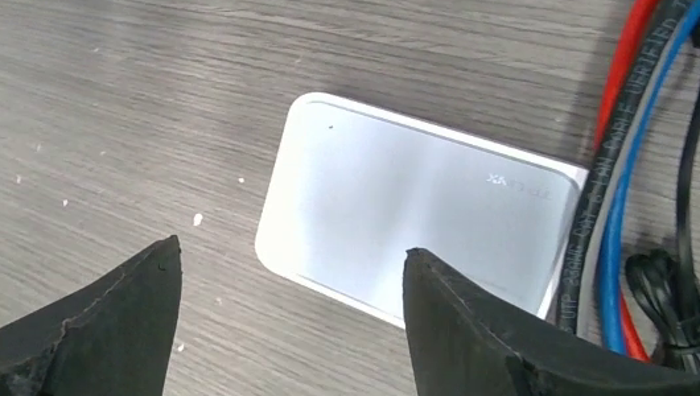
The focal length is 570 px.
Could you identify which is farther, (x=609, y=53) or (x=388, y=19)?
(x=388, y=19)

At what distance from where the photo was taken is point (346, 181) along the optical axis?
20.2 cm

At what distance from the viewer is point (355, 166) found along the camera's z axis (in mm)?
200

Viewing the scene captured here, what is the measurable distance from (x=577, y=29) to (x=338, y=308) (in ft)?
0.438

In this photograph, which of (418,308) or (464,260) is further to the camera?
(464,260)

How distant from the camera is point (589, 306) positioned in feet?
0.660

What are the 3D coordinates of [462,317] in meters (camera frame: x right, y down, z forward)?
(0.018, 0.019, 0.095)

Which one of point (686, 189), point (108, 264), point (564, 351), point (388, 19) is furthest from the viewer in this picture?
point (108, 264)

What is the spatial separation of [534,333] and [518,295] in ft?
0.335

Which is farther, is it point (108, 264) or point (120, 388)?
point (108, 264)

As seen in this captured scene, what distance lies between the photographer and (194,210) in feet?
0.824

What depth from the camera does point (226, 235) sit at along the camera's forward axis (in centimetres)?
24.7

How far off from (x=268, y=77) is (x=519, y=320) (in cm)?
16.6

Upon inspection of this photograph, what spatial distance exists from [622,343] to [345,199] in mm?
102

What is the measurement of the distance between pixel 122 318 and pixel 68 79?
0.694 ft

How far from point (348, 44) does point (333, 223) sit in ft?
0.230

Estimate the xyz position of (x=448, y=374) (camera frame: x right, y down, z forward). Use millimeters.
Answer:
(17, 31, 103)

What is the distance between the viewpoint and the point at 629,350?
19.6cm

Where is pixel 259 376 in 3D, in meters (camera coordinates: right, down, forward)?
(-0.040, 0.078, 0.249)

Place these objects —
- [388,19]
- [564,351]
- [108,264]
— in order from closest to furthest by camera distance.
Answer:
[564,351] < [388,19] < [108,264]

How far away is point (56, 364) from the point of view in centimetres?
7.3

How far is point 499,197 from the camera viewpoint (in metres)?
0.186

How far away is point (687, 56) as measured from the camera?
18.5cm
